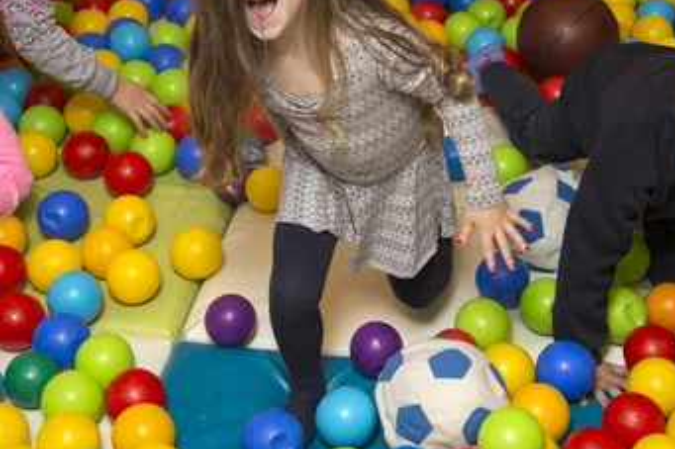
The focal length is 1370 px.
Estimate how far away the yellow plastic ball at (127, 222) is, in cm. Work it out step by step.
Edges: (110, 202), (154, 233)
Real size ≈ 8.6 cm
Size in the image = √((154 - 110)² + (233 - 202)²) = 54 px
Depth = focal length · real size / size in the image = 1370 · 8.6 / 54 = 218.2 cm
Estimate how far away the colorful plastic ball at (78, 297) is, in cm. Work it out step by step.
Edges: (46, 297), (103, 297)
Real size ≈ 8.4 cm
Size in the image = 103 - 46 = 57 px
Depth = focal length · real size / size in the image = 1370 · 8.4 / 57 = 201.9 cm
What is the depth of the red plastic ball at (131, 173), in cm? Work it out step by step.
Edges: (103, 175), (154, 175)
Real size ≈ 8.3 cm
Size in the image = 154 - 103 = 51 px
Depth = focal length · real size / size in the image = 1370 · 8.3 / 51 = 223.0 cm
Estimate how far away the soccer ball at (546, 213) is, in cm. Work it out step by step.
Edges: (557, 165), (531, 270)
Real size ≈ 16.2 cm
Size in the image = √((557 - 531)² + (270 - 165)²) = 108 px
Depth = focal length · real size / size in the image = 1370 · 16.2 / 108 = 205.5 cm
